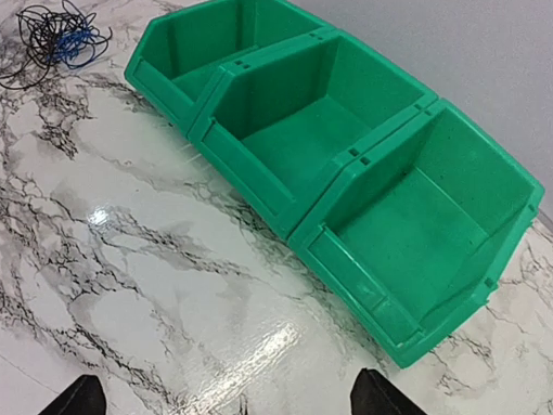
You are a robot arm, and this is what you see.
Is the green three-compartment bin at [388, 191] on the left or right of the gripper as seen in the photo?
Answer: Right
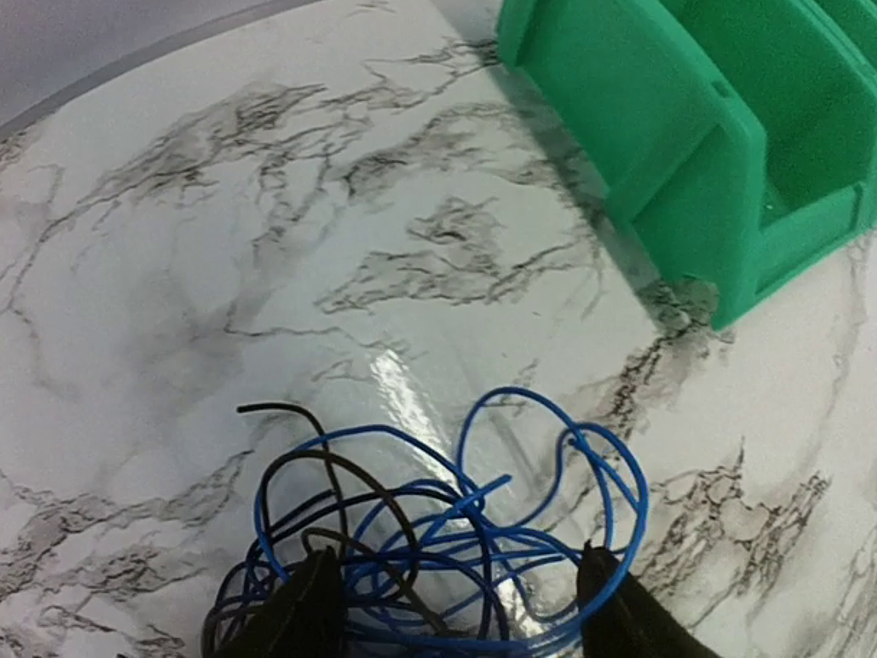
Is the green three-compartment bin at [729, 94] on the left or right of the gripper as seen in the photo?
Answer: Right
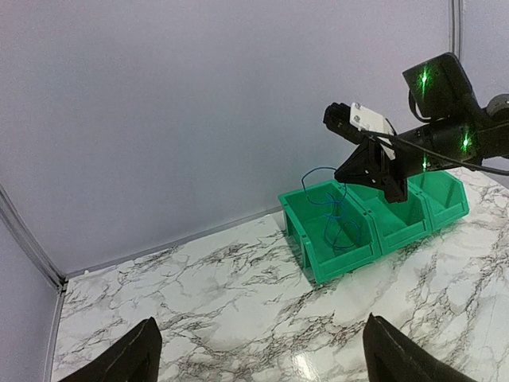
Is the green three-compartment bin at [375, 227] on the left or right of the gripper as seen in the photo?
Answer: Right
